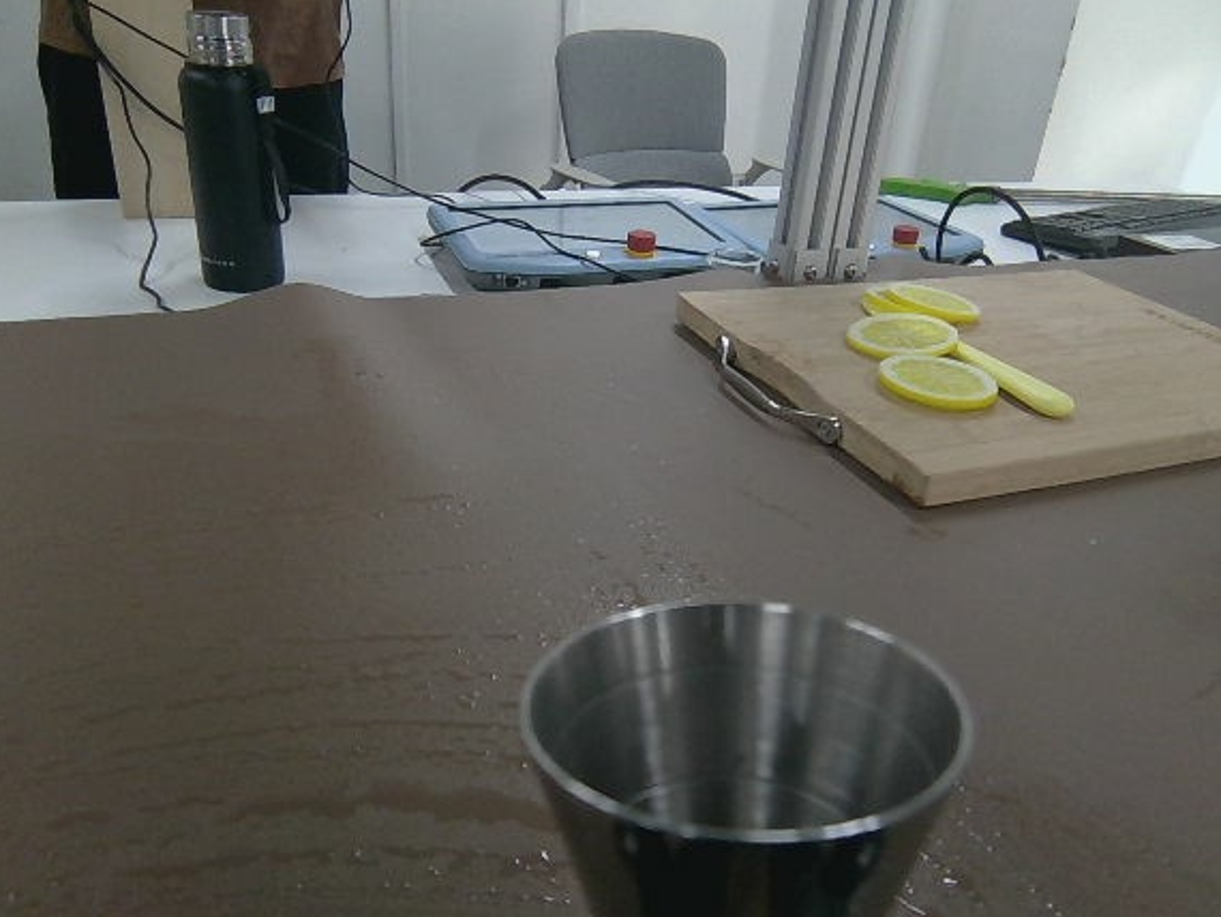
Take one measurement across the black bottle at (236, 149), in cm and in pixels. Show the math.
Physical size ≈ 6.9 cm
Edges: (187, 153), (270, 147)
Apparent size = √((270 − 187)² + (153 − 147)²) = 83 px
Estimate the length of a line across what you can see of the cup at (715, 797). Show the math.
Physical size ≈ 5.9 cm
Edges: (547, 797), (943, 797)
Apparent size = 943 − 547 = 396 px
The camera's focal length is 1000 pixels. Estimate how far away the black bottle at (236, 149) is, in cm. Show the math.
Depth = focal length × physical size / apparent size = 1000 × 6.9 / 83 = 83.1 cm
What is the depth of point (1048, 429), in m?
0.469
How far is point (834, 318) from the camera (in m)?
0.583
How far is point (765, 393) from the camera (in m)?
0.513
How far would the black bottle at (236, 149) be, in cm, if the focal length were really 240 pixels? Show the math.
Depth = focal length × physical size / apparent size = 240 × 6.9 / 83 = 20.0 cm
